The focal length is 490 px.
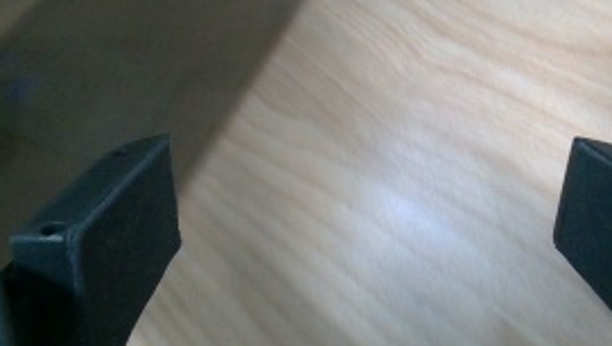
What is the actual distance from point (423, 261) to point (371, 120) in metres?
0.052

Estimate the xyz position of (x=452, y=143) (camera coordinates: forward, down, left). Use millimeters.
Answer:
(155, -9, -47)

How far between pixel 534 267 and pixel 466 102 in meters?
0.059

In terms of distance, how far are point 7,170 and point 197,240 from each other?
8.0 centimetres

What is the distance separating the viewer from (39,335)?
0.225 ft

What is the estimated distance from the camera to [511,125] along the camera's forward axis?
0.156m

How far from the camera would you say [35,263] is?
6.6 centimetres

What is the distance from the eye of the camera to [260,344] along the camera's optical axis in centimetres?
13.1

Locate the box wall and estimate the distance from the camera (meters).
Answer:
(64, 16), 0.221 meters

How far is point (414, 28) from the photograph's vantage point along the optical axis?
0.186m

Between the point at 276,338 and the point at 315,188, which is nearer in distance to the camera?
the point at 276,338

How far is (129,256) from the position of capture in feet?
0.265

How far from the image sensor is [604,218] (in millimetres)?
80

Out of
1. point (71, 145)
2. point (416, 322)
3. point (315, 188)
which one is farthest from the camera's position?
point (71, 145)

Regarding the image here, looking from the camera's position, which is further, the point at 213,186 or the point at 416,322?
the point at 213,186

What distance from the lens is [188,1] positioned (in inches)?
8.44

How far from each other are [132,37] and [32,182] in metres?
0.073

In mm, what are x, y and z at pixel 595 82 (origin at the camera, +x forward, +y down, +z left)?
(160, -30, -97)
